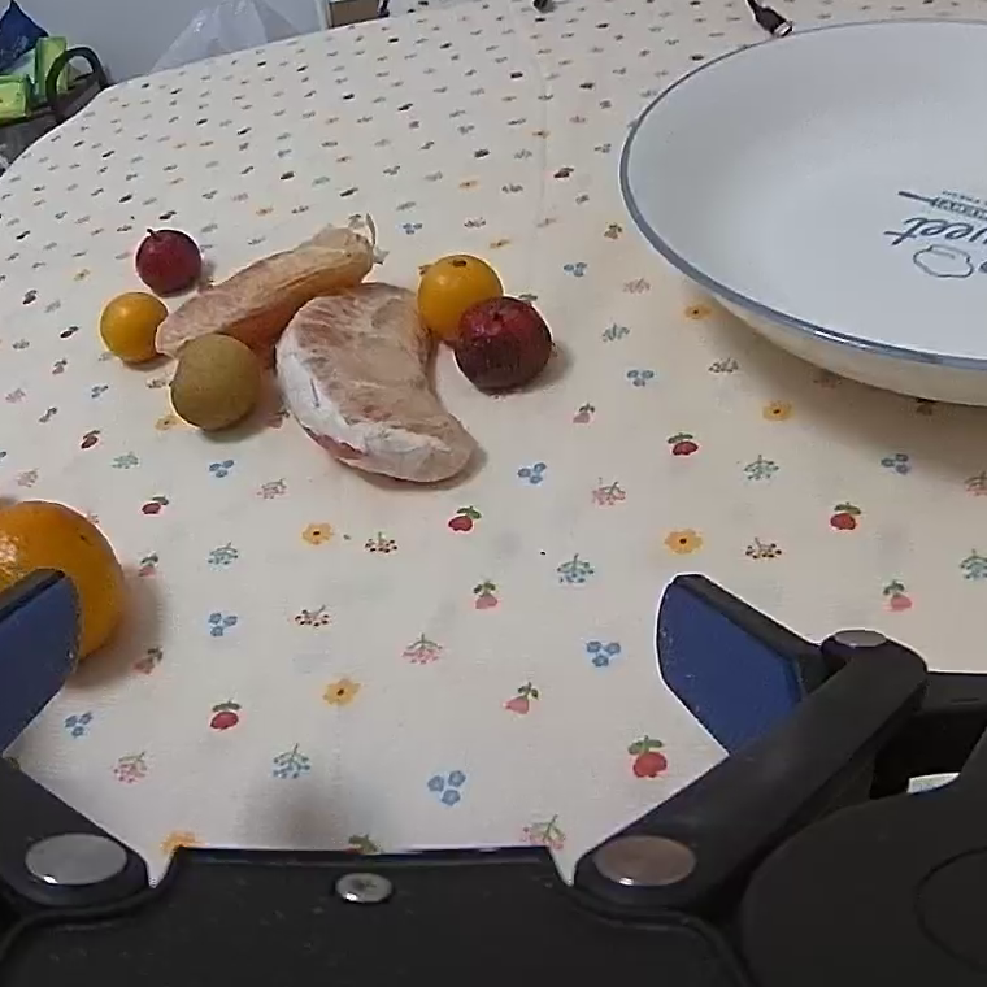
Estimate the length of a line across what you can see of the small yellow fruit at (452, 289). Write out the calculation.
True span ≈ 2.5 cm
Edges: (421, 317), (484, 262)
Apparent span = √((484 − 421)² + (317 − 262)²) = 84 px
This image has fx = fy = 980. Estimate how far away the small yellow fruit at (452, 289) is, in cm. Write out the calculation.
Distance from the camera = focal length × true span ÷ apparent span = 980 × 2.5 ÷ 84 = 29.2 cm
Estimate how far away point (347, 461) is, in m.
0.250
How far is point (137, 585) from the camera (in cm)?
24.5
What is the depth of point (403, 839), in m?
0.168
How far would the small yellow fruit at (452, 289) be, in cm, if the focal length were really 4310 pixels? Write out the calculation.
Distance from the camera = focal length × true span ÷ apparent span = 4310 × 2.5 ÷ 84 = 128.3 cm
